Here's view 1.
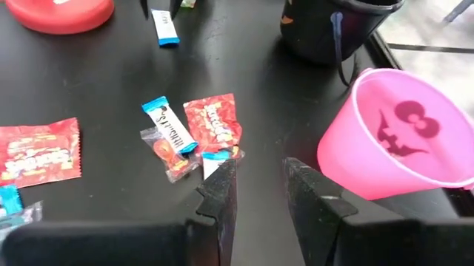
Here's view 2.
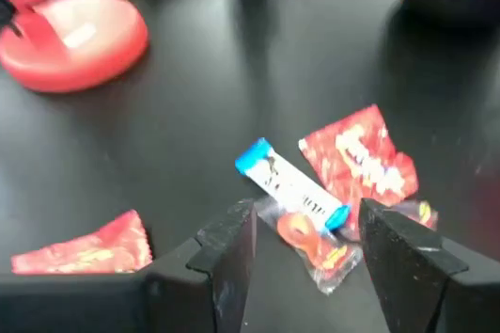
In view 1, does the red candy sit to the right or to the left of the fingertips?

Left

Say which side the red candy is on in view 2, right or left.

Right

